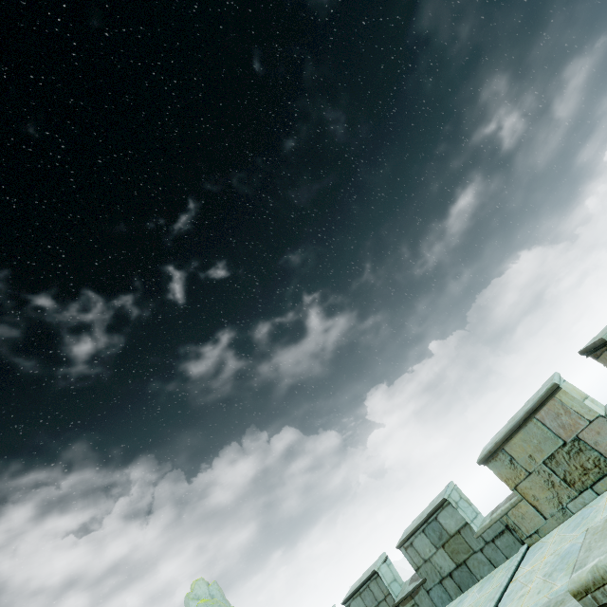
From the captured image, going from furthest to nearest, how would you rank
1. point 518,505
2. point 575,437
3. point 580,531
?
point 518,505, point 575,437, point 580,531

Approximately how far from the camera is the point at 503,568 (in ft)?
18.9

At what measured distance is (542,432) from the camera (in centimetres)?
556

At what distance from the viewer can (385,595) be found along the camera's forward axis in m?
8.23

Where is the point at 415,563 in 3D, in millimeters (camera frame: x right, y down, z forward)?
(2786, 6454, 7523)

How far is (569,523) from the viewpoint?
16.7 feet

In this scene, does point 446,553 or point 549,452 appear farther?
point 446,553

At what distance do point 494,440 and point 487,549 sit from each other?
2.25 m

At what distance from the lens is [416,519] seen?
312 inches

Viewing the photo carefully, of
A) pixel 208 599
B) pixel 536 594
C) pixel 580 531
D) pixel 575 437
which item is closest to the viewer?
pixel 536 594

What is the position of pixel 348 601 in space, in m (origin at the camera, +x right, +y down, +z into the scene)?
(1.38, 9.11, 9.27)

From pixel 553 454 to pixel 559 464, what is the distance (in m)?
0.16

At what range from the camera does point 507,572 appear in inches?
206

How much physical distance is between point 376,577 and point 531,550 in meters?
4.82

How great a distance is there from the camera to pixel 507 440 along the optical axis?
5.99 meters

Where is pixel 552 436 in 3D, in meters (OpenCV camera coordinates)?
(4.48, 2.40, 5.46)

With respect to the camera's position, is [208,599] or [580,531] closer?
[580,531]

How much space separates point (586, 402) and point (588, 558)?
382cm

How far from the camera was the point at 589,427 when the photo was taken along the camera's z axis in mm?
5078

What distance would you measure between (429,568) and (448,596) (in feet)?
1.82

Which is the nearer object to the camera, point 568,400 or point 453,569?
point 568,400

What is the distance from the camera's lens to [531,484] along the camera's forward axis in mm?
5707

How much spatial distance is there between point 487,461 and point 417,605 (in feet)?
14.8
